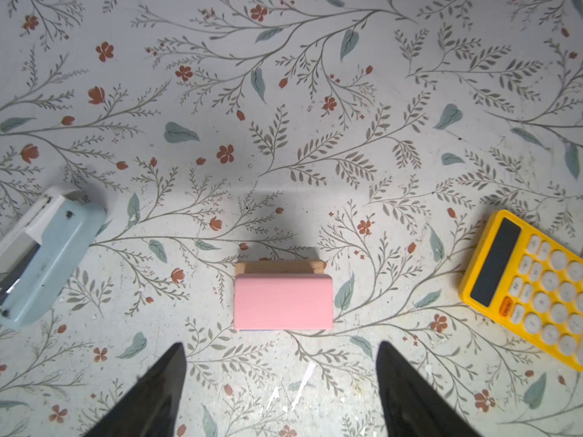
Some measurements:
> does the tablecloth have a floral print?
Yes, it has a print of flowers and leaves.
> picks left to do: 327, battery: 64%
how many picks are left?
There are 327 picks left to do.
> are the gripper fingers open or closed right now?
open
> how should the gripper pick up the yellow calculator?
Grip it by its edges and avoid pressing the keys or the display.
> Sanity check: how long is the pink block at (283, 301) really?
59 mm
